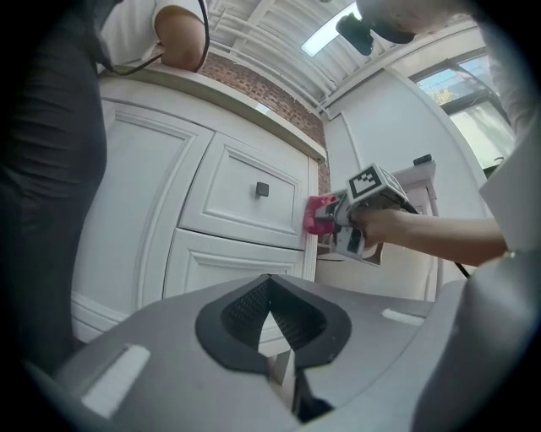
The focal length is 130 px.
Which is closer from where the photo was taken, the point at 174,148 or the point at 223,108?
the point at 174,148

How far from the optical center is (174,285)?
16.2cm

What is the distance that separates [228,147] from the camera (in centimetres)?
26.2

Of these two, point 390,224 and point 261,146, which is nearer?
point 390,224

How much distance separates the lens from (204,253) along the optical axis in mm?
199

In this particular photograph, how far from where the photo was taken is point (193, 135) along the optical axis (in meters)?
0.223

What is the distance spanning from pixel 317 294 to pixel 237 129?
14.25 inches

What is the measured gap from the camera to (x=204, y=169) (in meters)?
0.226

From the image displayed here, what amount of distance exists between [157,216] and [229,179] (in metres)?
0.152

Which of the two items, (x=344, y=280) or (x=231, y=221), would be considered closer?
(x=231, y=221)

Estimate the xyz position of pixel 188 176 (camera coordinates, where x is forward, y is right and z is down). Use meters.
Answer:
(0.207, -0.153, -0.068)

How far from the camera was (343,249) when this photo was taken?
0.210 meters

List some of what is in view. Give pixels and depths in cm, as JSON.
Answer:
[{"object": "cloth", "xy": [312, 224], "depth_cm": 31.8}]

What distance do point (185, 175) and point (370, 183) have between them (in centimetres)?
32.1

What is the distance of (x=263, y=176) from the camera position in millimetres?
304

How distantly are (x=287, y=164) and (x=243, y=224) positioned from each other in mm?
220

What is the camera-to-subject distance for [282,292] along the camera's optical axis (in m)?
0.084

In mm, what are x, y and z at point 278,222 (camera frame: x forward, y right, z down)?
(301, 18, 21)
